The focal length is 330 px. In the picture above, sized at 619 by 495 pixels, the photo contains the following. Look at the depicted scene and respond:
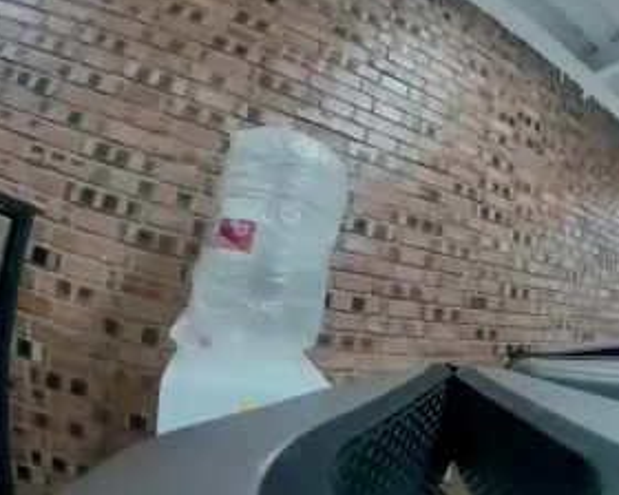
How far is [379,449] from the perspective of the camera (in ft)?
0.25

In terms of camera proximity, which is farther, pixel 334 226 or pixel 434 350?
pixel 434 350

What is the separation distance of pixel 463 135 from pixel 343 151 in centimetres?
50.0

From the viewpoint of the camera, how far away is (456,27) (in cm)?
115.7

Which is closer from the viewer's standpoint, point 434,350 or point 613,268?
point 434,350

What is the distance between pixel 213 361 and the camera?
1.935ft

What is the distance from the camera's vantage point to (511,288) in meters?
1.15

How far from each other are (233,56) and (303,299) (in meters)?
0.77

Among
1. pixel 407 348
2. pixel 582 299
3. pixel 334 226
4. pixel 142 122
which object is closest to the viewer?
pixel 334 226

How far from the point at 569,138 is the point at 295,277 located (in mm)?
1632

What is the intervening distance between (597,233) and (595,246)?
0.281 feet

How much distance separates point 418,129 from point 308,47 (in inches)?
18.42

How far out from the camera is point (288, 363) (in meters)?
0.64

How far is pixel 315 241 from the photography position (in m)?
0.63

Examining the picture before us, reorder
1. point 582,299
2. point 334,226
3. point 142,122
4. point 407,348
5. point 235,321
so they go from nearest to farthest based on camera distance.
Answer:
point 235,321 → point 334,226 → point 142,122 → point 407,348 → point 582,299

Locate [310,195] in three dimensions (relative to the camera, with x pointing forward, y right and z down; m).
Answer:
(0.615, 0.000, -0.093)

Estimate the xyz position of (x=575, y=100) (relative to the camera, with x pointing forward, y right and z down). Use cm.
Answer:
(134.7, 144.2, -85.0)

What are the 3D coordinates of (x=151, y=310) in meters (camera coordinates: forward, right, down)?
(0.891, -0.406, 0.159)

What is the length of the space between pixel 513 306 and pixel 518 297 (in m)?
0.04

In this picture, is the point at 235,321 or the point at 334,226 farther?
the point at 334,226

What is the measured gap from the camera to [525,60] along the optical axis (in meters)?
1.25

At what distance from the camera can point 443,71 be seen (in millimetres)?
1128

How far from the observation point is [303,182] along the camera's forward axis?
24.04 inches
